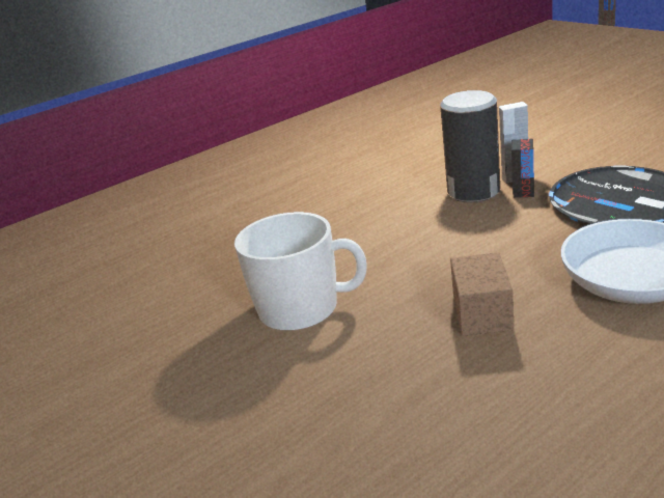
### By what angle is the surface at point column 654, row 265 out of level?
0°.

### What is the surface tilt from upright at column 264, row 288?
4°.

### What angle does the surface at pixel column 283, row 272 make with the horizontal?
89°.

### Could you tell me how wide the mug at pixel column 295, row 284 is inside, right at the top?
85 millimeters.

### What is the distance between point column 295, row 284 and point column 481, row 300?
171 millimeters.

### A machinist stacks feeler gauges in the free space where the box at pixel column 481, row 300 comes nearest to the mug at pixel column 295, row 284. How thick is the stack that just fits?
81 millimeters.

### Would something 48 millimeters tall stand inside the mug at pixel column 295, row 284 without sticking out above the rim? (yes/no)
Yes.

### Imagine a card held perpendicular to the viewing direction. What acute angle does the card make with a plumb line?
29°.

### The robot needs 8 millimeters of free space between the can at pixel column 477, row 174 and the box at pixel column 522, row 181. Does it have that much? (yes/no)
Yes.

